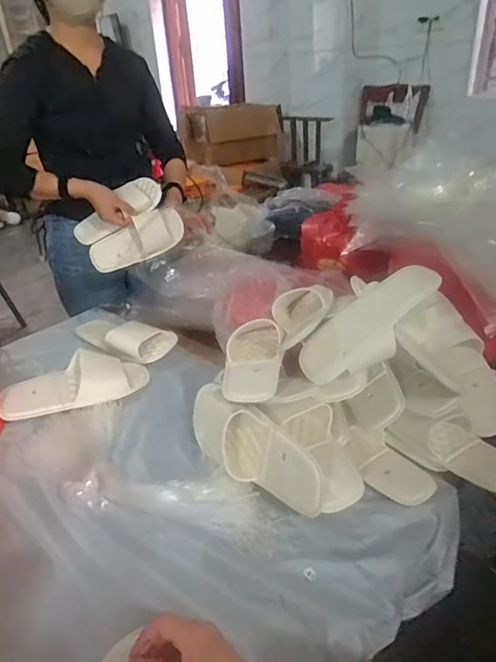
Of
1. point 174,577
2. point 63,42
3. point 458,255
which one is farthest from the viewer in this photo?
point 63,42

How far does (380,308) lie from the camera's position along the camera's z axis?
2.296 feet

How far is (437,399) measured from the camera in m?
0.71

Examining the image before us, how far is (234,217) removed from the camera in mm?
1658

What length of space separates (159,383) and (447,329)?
535 millimetres

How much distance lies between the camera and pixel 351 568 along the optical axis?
22.47 inches

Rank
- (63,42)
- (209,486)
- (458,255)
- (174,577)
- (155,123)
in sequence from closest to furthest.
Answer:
(174,577) < (209,486) < (458,255) < (63,42) < (155,123)

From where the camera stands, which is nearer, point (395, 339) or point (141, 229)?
point (395, 339)

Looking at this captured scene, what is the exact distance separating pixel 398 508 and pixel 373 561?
0.08 m

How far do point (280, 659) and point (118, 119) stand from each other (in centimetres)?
124.0

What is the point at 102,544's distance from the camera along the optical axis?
625 millimetres

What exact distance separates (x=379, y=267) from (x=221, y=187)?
770 millimetres

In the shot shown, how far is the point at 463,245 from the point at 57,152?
38.86 inches

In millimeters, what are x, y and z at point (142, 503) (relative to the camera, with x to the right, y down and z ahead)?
(-150, 244, 671)

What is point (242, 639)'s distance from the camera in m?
0.52

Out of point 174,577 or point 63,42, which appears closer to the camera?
point 174,577

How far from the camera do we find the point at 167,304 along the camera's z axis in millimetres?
1179

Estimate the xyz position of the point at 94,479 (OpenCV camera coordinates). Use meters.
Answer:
(-0.220, 0.214, 0.679)

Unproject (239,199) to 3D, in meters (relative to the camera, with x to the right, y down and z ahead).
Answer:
(-0.029, -0.452, 1.631)

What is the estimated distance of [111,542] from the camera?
2.054ft

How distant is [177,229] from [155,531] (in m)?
0.75

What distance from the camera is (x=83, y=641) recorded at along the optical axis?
1.720ft

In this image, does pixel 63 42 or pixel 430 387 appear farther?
pixel 63 42
